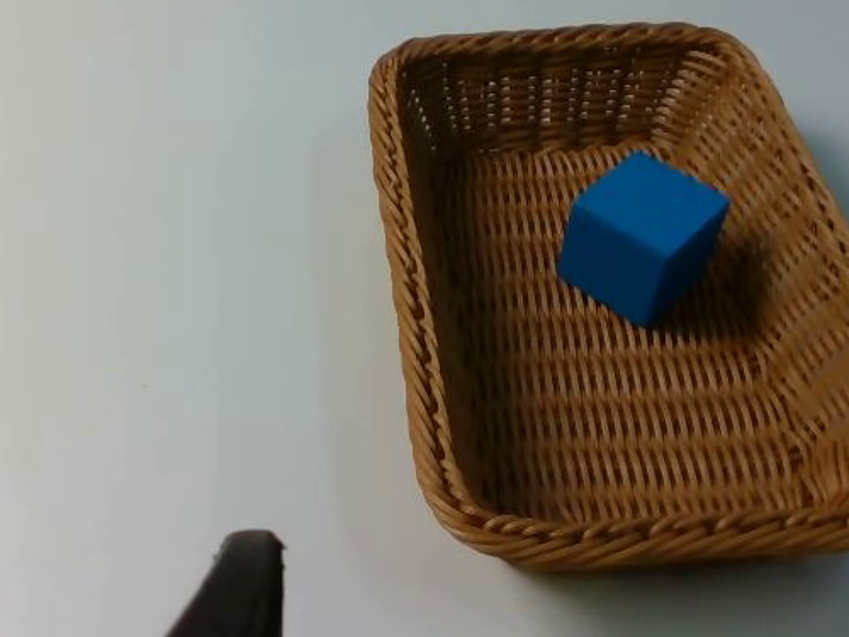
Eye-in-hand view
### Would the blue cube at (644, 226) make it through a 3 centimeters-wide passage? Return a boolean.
false

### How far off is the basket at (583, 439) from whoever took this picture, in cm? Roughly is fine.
It's roughly 45 centimeters from the lens.

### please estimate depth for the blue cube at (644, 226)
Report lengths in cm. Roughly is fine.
It's roughly 46 centimeters from the lens.

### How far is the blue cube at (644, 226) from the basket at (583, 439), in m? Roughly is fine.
About 0.10 meters.

